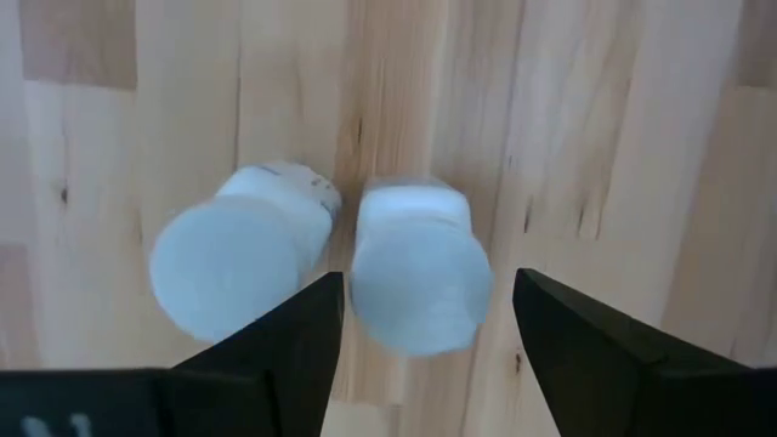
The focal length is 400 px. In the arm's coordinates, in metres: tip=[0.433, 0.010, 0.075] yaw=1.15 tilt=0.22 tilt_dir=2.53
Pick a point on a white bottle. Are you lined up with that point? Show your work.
White bottle: pixel (421, 277)
Where the gripper would land: (431, 289)
Gap right in the picture: about -0.003 m
Gap up in the picture: about 0.004 m
Picture right, in the arm's axes = (cos(yaw), sin(yaw)) = (cos(1.15), sin(1.15)) = (0.408, 0.913)
Picture up, in the arm's axes = (-sin(yaw), cos(yaw)) = (-0.913, 0.408)
Move = gap right * picture right + gap up * picture up = -0.003 * (0.408, 0.913) + 0.004 * (-0.913, 0.408) = (-0.005, -0.001) m
Goal = tip + move = (0.433, 0.010) + (-0.005, -0.001) = (0.428, 0.009) m
Distance to move = sqrt((-0.005)^2 + (-0.001)^2) = 0.005 m
Lined up (within 0.02 m)? 0.005 < 0.02, so yes
